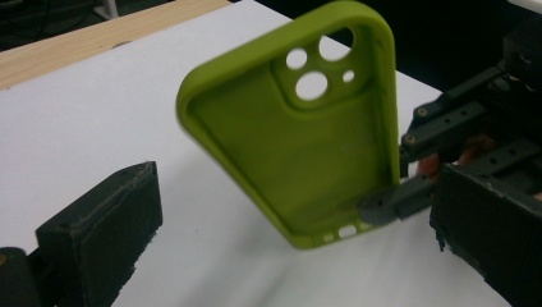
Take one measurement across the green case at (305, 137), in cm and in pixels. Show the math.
Physical size ≈ 8.1 cm
Endpoints: (230, 174), (394, 94)
Apparent size = sqrt((394 - 230)^2 + (174 - 94)^2) = 182 px
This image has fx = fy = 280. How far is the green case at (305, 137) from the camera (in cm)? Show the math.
Distance = focal length * physical size / apparent size = 280 * 8.1 / 182 = 12.5 cm
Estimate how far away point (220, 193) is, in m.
0.241
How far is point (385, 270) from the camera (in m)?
0.225
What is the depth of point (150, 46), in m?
0.358
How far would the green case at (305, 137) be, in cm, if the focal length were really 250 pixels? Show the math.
Distance = focal length * physical size / apparent size = 250 * 8.1 / 182 = 11.1 cm
